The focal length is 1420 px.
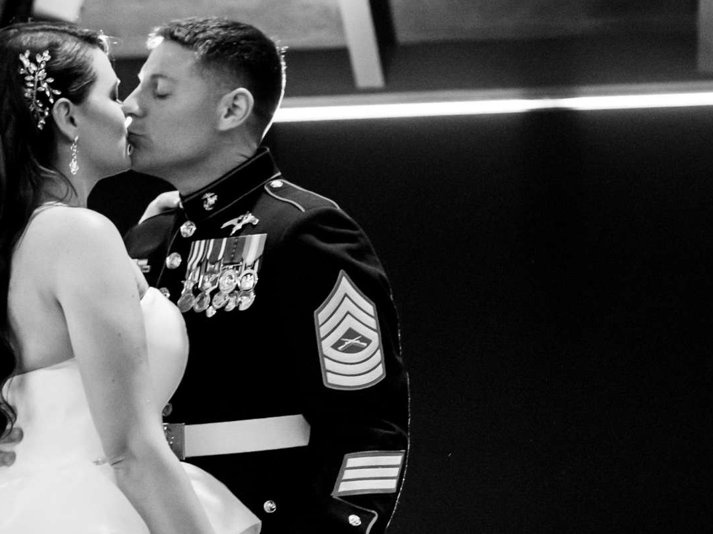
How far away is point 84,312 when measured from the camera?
177cm

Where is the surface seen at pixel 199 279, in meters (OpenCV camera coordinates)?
(-0.24, 0.02, 2.19)

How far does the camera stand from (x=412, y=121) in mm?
6838

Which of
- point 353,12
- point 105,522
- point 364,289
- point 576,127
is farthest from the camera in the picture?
point 576,127

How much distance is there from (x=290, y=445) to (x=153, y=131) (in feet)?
1.98

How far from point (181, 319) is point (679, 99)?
169 inches

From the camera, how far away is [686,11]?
5.77 meters

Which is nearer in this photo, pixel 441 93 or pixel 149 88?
pixel 149 88

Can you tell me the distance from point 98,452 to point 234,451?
27 centimetres

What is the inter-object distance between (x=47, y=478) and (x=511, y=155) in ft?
16.6

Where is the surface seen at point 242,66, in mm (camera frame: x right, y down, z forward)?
(-187, -331, 2358)

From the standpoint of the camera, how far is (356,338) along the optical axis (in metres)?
2.02

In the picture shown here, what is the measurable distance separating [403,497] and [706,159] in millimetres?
2113

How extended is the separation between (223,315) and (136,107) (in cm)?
43

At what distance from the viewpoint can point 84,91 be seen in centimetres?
200

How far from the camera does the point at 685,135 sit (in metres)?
6.63

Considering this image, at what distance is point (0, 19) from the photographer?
5.69 meters

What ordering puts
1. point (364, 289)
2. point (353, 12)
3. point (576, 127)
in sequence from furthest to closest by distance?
point (576, 127)
point (353, 12)
point (364, 289)

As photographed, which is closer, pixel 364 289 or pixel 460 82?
pixel 364 289

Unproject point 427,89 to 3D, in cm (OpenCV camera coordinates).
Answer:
(30, -75, 599)

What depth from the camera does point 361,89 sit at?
5.98 m

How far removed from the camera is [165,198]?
2686mm

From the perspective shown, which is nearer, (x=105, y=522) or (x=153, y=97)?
(x=105, y=522)
